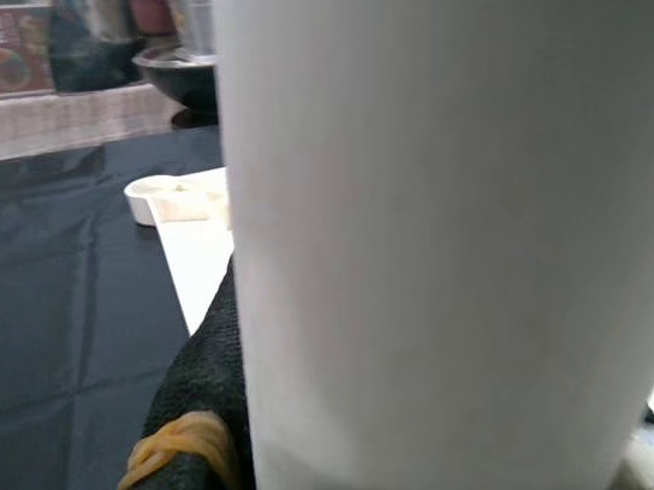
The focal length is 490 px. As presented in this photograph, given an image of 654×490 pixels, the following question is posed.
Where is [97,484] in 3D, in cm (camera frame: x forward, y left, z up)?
(26.8, 12.6, -13.2)

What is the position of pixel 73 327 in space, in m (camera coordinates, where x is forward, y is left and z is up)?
(0.384, 0.200, -0.065)

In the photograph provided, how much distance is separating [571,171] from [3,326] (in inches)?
17.97

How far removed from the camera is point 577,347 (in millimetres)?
49

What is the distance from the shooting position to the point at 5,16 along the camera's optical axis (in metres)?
1.036

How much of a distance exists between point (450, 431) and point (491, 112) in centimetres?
3.4

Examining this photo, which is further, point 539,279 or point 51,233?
point 51,233

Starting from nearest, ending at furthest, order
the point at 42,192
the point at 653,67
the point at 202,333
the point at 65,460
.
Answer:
the point at 653,67 → the point at 202,333 → the point at 65,460 → the point at 42,192

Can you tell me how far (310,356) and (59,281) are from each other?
0.458 metres

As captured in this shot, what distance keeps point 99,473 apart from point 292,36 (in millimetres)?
301

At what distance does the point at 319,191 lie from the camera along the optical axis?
1.82 inches

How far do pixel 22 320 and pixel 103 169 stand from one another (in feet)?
1.055

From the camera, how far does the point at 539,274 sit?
0.045 metres

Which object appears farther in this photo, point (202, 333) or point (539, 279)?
point (202, 333)

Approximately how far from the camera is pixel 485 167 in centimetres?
4.1

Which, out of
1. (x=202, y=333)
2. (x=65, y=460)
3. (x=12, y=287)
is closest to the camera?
(x=202, y=333)

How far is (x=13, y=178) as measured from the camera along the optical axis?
0.663m

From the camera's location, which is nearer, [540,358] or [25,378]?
[540,358]

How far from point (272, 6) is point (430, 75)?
0.016 meters

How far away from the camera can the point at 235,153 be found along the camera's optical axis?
5.3cm

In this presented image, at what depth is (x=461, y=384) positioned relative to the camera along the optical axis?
50 millimetres

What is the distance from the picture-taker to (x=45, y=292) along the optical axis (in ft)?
1.408

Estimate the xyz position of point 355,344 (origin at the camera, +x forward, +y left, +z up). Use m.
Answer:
(0.051, -0.003, -0.010)
